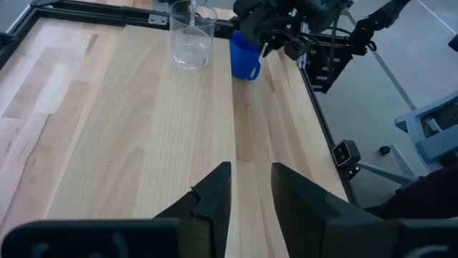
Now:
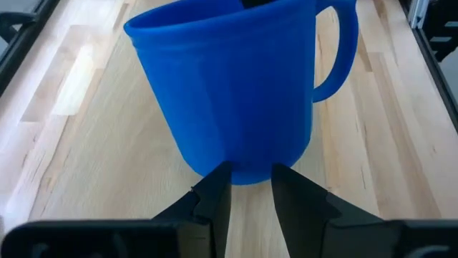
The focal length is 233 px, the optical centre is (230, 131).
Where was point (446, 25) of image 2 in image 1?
[322, 69]
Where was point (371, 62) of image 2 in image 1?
[274, 86]
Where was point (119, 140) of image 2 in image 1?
[120, 110]
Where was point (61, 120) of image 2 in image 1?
[42, 117]
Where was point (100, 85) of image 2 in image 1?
[104, 81]
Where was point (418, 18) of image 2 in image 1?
[302, 62]
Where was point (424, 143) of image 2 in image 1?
[304, 135]
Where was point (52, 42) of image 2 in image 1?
[29, 58]
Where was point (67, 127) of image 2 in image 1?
[48, 122]
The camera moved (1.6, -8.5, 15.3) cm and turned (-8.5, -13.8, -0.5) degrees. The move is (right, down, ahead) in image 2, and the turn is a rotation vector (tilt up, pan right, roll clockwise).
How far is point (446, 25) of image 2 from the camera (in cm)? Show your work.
In image 1: (322, 69)
Lens distortion: small
Corrected for the turn = (322, 69) rotated by (8.5, 13.8, 0.5) degrees = (404, 19)
Shift in x = 404 - 446 = -42 px
Pixels from centre = 404 - 230 = 174 px
Depth = (focal length × move right - pixels from centre × move ahead) / shift = (233 × 1.6 - 174 × 15.3) / (-42) = (372.8 - 2662.2) / (-42) = -2289.4 / (-42) = 54.5 cm
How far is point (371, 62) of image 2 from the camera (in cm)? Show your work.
In image 1: (274, 86)
Lens distortion: small
Corrected for the turn = (274, 86) rotated by (8.5, 13.8, 0.5) degrees = (340, 44)
Shift in x = 340 - 371 = -31 px
Pixels from centre = 340 - 230 = 110 px
Depth = (focal length × move right - pixels from centre × move ahead) / shift = (233 × 1.6 - 110 × 15.3) / (-31) = (372.8 - 1683) / (-31) = -1310.2 / (-31) = 42.3 cm
